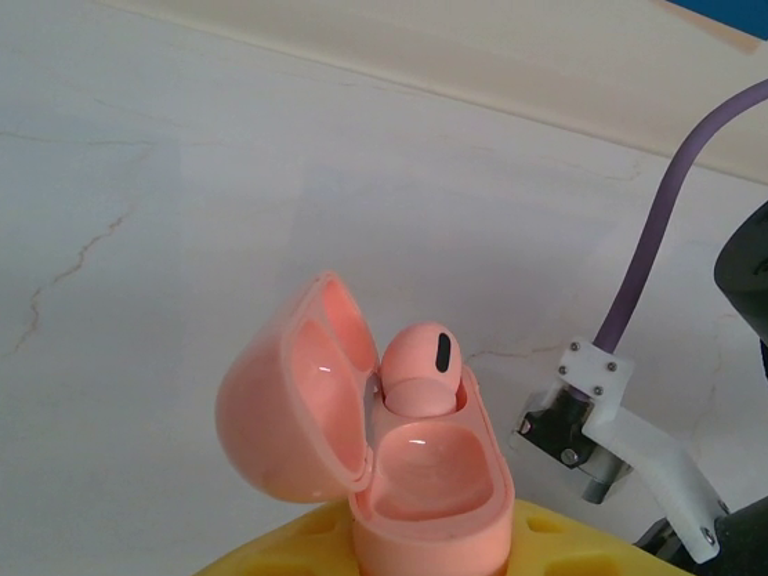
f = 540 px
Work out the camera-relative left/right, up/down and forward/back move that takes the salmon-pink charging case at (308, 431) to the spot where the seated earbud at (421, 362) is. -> Right 1.4 cm; up 0.8 cm; forward 1.7 cm
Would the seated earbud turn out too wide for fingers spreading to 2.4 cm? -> No
